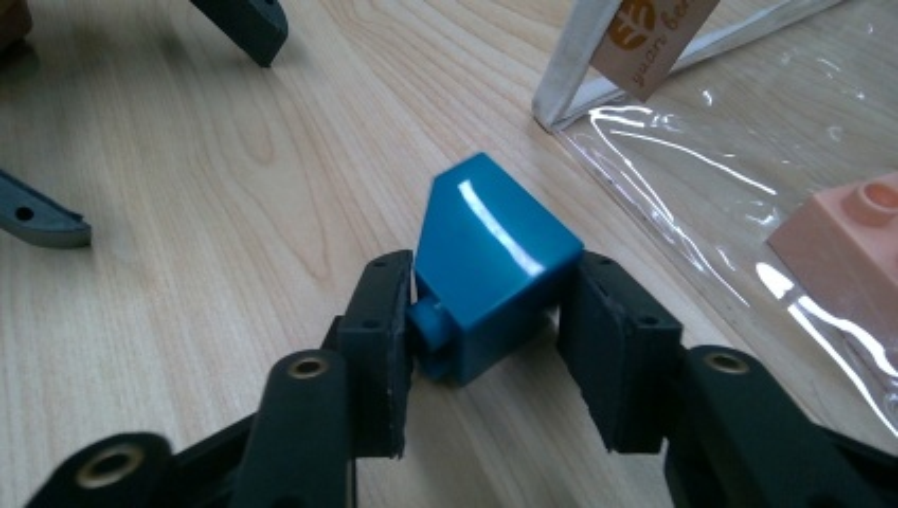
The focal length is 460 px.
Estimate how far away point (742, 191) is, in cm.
13.1
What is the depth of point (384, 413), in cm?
6.8
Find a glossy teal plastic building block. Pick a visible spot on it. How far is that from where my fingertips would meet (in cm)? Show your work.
Where the fingertips would meet: pixel (484, 281), depth ≈ 11.2 cm
Glossy teal plastic building block: pixel (500, 252), depth ≈ 7.9 cm
Forward = object depth - fingertip depth = 7.9 - 11.2 = -3.3 cm
Right of the fingertips ≈ 0.0 cm
Down from the fingertips ≈ -0.7 cm
Total distance = √(forward² + right² + down²) = √((-3.3)² + 0.0² + (-0.7)²) = 3.4 cm
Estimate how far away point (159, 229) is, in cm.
13.0
